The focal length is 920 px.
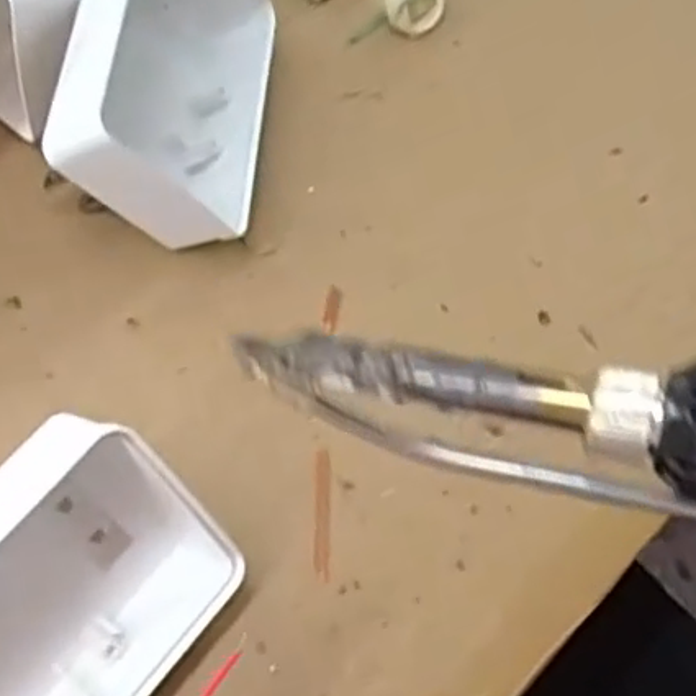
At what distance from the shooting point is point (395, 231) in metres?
0.276

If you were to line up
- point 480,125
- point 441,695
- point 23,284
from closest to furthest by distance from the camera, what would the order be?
point 441,695
point 23,284
point 480,125

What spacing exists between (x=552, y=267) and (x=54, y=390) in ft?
0.478

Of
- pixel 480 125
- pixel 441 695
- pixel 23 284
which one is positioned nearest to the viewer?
pixel 441 695

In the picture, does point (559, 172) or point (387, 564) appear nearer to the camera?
point (387, 564)

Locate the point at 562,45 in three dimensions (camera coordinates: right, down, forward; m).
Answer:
(0.072, -0.101, 0.310)

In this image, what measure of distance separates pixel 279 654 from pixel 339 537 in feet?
0.104

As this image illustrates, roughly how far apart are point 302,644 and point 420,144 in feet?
0.508

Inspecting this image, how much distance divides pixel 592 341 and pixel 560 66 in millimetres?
101

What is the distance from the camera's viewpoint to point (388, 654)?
222mm

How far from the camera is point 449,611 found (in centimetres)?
22.8

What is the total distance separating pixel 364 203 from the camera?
11.00 inches

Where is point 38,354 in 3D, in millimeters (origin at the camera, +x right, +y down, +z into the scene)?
(-85, 2, 253)

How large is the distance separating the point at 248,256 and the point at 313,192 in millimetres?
30

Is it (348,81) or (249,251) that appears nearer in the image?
(249,251)

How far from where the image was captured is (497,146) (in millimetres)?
289

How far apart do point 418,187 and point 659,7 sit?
118 mm

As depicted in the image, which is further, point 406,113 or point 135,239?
point 406,113

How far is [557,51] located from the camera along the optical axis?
30.9cm

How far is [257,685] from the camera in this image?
8.50 inches

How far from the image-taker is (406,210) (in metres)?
0.279

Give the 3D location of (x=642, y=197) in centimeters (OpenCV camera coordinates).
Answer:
(9.1, -4.6, 28.4)

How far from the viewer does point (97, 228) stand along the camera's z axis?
0.880 feet
